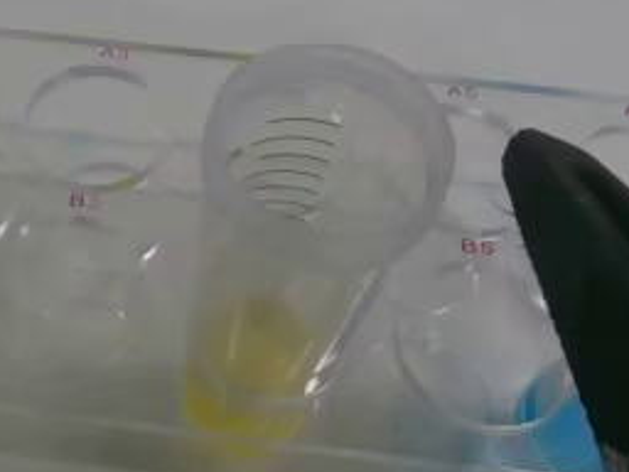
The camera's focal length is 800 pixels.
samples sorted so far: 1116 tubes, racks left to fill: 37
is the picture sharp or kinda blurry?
it's a bit soft and blurry, with low contrast.
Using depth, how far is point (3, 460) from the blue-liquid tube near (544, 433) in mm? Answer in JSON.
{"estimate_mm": 120}
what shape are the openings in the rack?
they're round.
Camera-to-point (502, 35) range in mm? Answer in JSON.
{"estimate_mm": 287}
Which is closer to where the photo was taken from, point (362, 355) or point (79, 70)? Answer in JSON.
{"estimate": "point (362, 355)"}
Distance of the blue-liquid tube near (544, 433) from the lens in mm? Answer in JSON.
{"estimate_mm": 179}
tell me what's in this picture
a clear tube with yellow liquid stands in a transparent labelled rack, with some blue liquid at the lower right and a black gripper finger on the right.
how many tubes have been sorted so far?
1116 tubes
